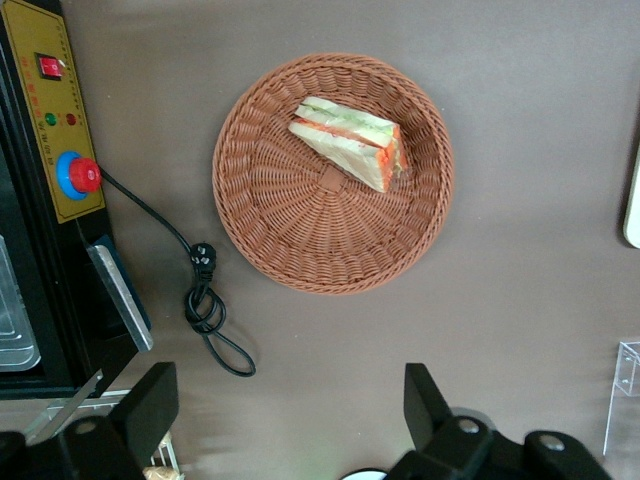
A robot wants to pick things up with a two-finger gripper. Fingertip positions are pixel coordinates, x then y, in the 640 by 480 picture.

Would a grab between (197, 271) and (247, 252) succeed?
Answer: No

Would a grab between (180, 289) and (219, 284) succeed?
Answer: Yes

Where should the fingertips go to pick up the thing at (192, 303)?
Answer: [[181, 286], [222, 286]]

